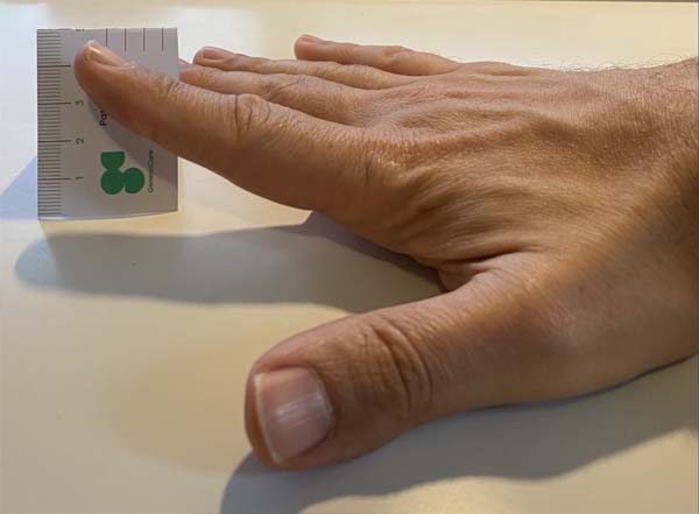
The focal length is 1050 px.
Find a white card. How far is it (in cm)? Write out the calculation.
Location: (94, 135)
Opposite edges: (94, 30), (104, 217)
Apparent size = √((104 - 94)² + (217 - 30)²) = 187 px
Actual size ≈ 5.0 cm
Depth = focal length · actual size / apparent size = 1050 · 5.0 / 187 = 28.1 cm
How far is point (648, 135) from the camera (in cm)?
26.3
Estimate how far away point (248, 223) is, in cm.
28.5
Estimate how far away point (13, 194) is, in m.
0.288
